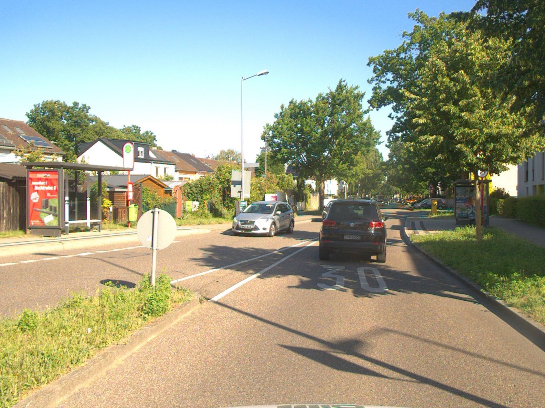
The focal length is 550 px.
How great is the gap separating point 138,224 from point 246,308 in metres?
17.9

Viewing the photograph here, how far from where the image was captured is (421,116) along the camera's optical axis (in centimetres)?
1887

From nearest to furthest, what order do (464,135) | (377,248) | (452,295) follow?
(452,295) < (377,248) < (464,135)

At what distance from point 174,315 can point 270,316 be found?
1319 millimetres

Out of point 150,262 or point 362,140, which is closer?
point 150,262

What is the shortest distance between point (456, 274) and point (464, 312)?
4491 mm

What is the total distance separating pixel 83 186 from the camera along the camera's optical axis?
23.4 meters

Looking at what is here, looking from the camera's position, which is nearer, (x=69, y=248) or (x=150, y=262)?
(x=150, y=262)

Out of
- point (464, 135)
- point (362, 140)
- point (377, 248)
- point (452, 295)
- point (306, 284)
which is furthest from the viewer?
point (362, 140)

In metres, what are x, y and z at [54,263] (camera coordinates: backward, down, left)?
(-12.45, 1.27, 4.85)

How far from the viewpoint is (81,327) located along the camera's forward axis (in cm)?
577

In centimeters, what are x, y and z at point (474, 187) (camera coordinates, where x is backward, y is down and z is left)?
(-3067, -89, -1139)

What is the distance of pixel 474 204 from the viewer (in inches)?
1208

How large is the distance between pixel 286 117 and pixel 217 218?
30.4 meters

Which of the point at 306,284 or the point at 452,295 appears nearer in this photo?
the point at 452,295

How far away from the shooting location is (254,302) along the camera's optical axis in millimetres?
8330

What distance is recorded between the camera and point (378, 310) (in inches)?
313

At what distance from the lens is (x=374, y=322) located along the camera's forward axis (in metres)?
7.11

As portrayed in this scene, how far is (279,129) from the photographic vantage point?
186ft

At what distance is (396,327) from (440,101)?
12167 millimetres

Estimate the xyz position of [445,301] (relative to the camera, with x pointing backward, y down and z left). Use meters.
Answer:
(-8.89, 1.51, -2.81)

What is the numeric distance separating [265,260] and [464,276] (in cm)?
496

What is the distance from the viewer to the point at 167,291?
22.6 ft
